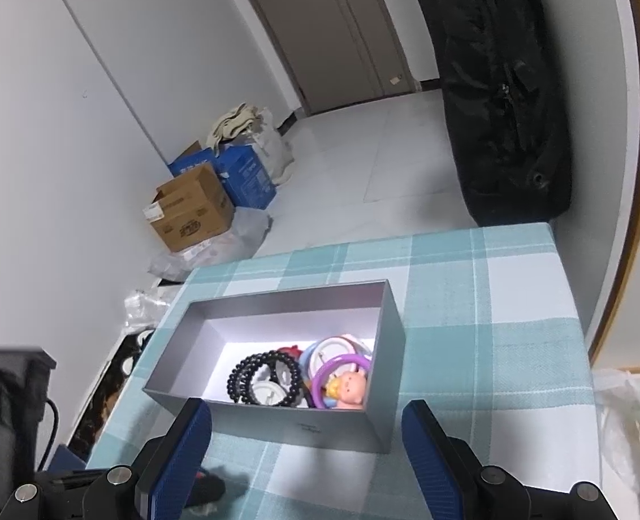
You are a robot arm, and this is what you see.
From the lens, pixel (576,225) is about 393 millimetres away.
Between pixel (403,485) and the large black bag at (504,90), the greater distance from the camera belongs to the large black bag at (504,90).
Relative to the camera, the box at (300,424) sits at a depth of 187 millimetres.
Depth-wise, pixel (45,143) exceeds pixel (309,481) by 645 millimetres.
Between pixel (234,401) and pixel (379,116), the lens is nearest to pixel (234,401).
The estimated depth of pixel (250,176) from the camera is 1420 millimetres.
